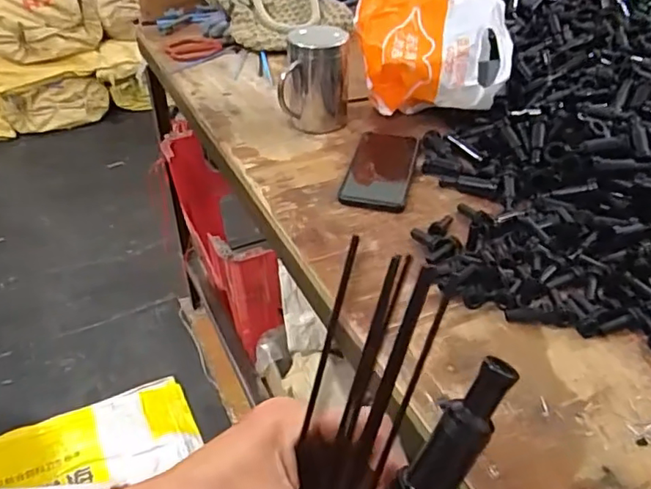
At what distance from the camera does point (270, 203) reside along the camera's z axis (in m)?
0.618

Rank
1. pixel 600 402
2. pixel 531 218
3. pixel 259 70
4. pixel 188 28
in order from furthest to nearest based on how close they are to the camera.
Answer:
pixel 188 28
pixel 259 70
pixel 531 218
pixel 600 402

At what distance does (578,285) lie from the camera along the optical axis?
517 mm

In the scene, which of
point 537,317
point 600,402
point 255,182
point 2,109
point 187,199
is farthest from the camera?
point 2,109

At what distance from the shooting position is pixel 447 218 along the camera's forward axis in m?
0.584

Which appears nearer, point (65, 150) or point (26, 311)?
point (26, 311)

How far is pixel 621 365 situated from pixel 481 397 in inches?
11.94

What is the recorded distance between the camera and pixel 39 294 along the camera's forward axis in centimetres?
151.2

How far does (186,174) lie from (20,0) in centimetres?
120.1

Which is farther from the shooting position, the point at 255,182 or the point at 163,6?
the point at 163,6

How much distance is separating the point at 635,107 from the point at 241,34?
2.002 ft

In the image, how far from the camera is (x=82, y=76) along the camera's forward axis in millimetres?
2080

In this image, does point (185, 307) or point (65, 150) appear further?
point (65, 150)

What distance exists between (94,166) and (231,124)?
4.651ft

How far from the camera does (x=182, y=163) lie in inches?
48.03

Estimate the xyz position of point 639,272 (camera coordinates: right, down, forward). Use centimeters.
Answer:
(27.9, 2.5, 50.3)

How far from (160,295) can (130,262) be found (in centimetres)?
20.2

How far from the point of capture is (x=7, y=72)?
1.958m

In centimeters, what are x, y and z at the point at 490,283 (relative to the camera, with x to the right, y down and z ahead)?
(14.5, 3.4, 49.8)

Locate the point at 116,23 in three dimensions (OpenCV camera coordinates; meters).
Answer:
(-0.774, -0.817, 2.048)

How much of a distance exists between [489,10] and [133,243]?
1280 mm

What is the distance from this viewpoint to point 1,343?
1.365 m

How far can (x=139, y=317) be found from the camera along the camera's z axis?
1.468 metres
